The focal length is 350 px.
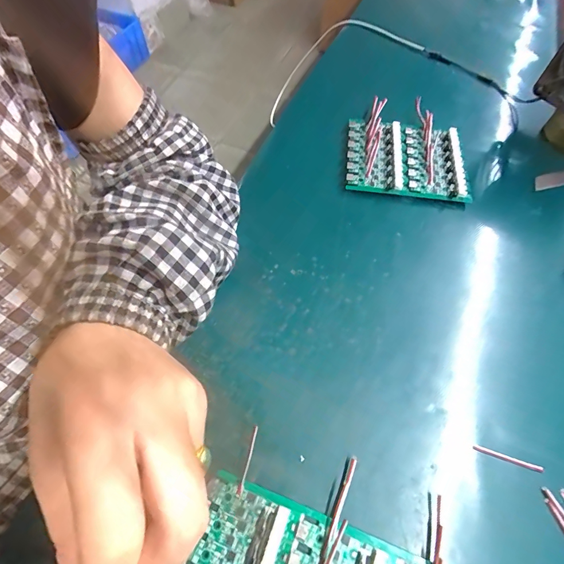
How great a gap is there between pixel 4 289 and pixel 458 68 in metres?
0.534

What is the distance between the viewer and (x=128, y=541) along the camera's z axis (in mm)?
111

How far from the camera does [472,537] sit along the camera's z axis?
0.222 meters

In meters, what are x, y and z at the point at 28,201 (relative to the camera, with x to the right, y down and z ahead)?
(-0.132, -0.042, 0.181)

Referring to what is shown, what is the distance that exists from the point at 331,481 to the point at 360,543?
0.122ft

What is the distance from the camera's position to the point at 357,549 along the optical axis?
0.214 m

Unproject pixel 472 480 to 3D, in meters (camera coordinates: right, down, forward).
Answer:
(0.130, 0.135, 0.236)

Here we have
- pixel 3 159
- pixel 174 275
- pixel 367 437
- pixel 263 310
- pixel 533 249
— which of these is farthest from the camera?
pixel 533 249

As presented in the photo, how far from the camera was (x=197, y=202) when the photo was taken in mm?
271

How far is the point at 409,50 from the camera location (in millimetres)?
472

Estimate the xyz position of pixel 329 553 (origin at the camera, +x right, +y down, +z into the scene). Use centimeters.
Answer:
(3.0, 16.8, 21.3)

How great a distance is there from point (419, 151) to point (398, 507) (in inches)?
12.78

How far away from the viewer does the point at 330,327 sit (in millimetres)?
288

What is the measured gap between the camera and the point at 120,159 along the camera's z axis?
10.87 inches

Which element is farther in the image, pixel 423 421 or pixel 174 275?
pixel 423 421

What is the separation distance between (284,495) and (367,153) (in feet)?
1.053

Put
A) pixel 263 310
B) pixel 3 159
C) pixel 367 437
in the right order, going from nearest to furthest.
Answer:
1. pixel 3 159
2. pixel 367 437
3. pixel 263 310

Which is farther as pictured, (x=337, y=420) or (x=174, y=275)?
(x=337, y=420)

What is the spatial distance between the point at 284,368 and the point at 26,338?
168mm

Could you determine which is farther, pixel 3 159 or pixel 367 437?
pixel 367 437

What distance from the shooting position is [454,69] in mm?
445

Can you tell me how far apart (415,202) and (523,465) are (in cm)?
23.5

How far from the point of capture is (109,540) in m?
0.108
